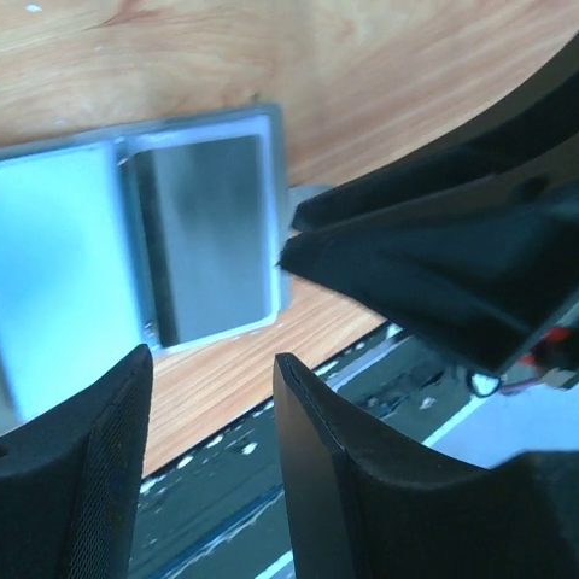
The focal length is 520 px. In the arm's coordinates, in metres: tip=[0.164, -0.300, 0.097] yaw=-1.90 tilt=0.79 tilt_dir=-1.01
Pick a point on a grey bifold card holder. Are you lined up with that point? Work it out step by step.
Grey bifold card holder: at (105, 232)
Spot straight below the gripper: (114, 293)
Gap right in the image ≈ -0.003 m
Gap up in the image ≈ 0.025 m
Image right, in the arm's axes = (cos(yaw), sin(yaw)) = (cos(-1.90), sin(-1.90)) = (-0.323, -0.946)
Image up, in the arm's axes = (-sin(yaw), cos(yaw)) = (0.946, -0.323)
Move = gap right × image right + gap up × image up = -0.003 × (-0.323, -0.946) + 0.025 × (0.946, -0.323) = (0.025, -0.005) m
Target = tip + move = (0.164, -0.300) + (0.025, -0.005) = (0.189, -0.305) m
Length of the move = √(0.025² + (-0.005)²) = 0.025 m
Lined up (within 0.02 m)? 0.025 ≥ 0.02, so no
